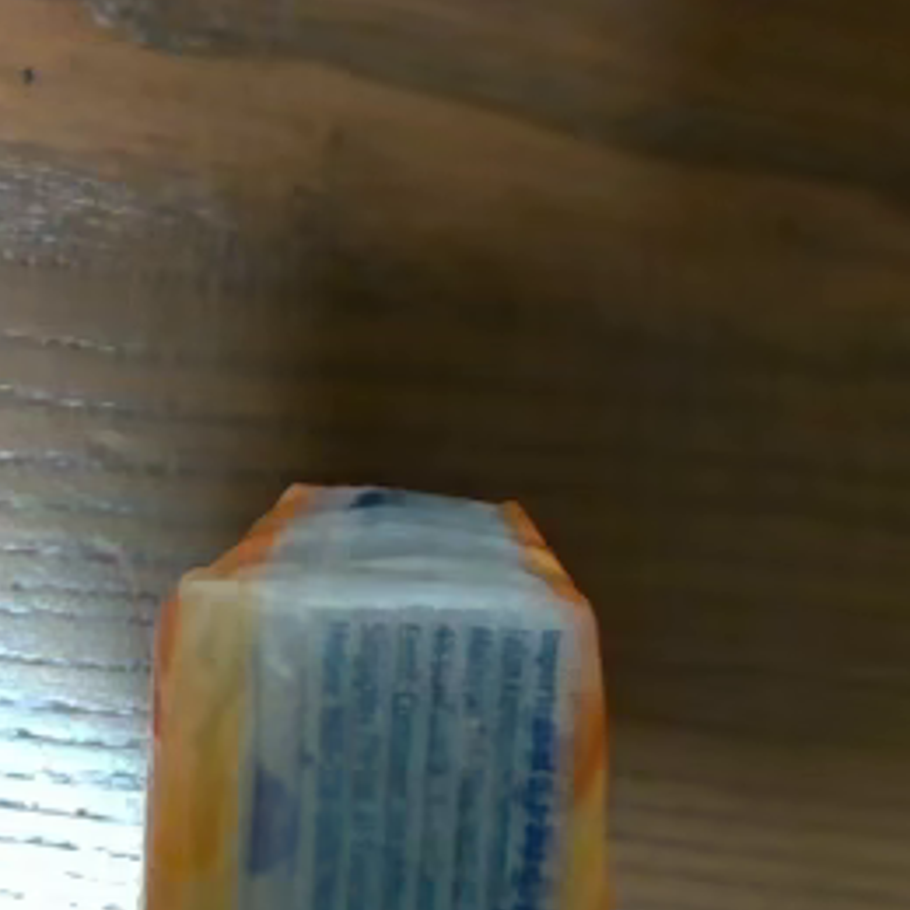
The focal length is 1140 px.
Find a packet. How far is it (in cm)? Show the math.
Location: (376, 778)
Opposite edges: (148, 866), (603, 866)
Span in pixels = 603 - 148 = 455 px
True span ≈ 3.0 cm
Depth = focal length * true span / span in pixels = 1140 * 3.0 / 455 = 7.5 cm
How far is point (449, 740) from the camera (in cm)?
7.1
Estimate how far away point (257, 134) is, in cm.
10.9
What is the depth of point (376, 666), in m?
0.070
